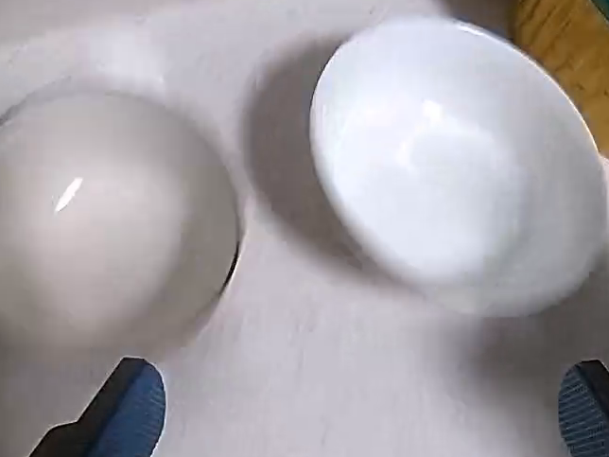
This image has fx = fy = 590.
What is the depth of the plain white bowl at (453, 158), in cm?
32.7
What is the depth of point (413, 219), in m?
0.293
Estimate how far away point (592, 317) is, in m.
0.354
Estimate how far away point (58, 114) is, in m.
0.240
